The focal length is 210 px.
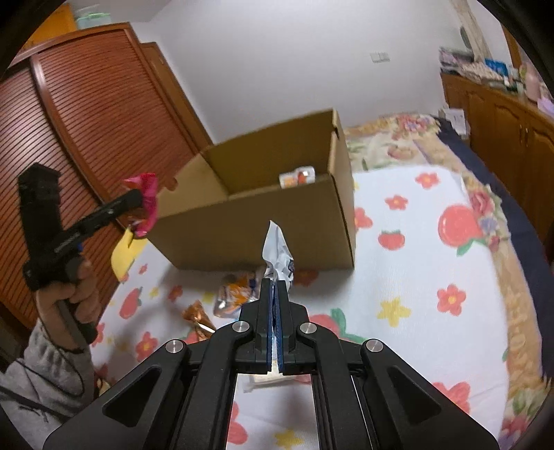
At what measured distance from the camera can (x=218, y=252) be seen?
0.869ft

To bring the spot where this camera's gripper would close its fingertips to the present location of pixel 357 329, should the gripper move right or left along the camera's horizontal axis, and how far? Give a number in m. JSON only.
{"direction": "right", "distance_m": 0.078}

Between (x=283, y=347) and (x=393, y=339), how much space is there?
141 mm

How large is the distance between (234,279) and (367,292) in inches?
6.70

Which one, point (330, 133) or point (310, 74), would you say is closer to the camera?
point (330, 133)

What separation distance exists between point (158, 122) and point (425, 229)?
4.135ft

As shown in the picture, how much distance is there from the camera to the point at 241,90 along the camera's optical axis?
5.612 feet

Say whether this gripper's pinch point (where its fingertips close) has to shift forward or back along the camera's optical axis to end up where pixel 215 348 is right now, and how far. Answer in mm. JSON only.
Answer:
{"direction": "back", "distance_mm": 67}

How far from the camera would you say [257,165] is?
16.34 inches

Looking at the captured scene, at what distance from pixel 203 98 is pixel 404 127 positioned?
186.8cm

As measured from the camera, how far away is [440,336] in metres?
0.12

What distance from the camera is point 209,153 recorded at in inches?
16.65

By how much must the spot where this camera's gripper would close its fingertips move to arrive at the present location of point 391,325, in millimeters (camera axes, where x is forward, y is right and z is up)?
(28, 108, -50)

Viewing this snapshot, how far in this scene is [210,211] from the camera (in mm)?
207

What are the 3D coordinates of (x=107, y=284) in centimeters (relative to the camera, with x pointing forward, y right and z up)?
(67.9, -68.6, -22.7)

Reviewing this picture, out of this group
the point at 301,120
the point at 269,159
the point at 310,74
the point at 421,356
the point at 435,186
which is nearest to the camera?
the point at 421,356

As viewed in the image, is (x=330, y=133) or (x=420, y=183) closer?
(x=420, y=183)

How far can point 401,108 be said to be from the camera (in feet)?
4.82

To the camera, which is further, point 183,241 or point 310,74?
point 310,74

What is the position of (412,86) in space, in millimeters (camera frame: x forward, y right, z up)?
(1271, 1261, 1283)

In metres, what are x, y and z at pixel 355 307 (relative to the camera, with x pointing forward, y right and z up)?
(0.187, 0.083, -0.076)

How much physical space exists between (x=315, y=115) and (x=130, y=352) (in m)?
0.49

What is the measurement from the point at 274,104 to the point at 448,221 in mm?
1972

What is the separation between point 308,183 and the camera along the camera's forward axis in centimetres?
15.7

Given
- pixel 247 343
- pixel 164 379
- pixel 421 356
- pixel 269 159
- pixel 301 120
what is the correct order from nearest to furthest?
pixel 164 379, pixel 247 343, pixel 421 356, pixel 301 120, pixel 269 159

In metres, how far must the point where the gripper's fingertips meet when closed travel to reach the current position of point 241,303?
0.13

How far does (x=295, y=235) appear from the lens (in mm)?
204
